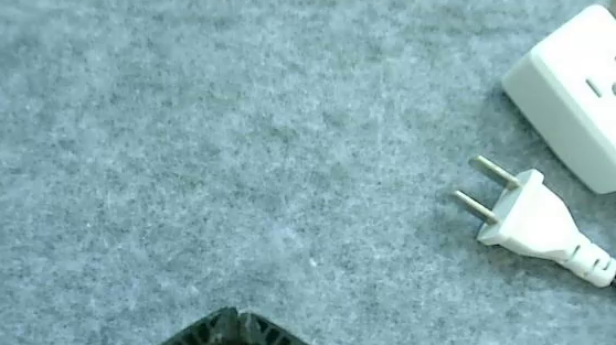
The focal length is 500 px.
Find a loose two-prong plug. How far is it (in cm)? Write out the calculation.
Location: (528, 218)
Edges: (526, 256), (551, 190)
Apparent size = sqrt((551 - 526)**2 + (256 - 190)**2) = 71 px
Actual size ~ 2.0 cm
Depth = focal length * actual size / apparent size = 500 * 2.0 / 71 = 14.1 cm
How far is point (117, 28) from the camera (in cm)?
16.0
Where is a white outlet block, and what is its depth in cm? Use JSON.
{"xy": [572, 86], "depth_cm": 13.8}
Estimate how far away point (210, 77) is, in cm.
15.7
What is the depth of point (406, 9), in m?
0.165
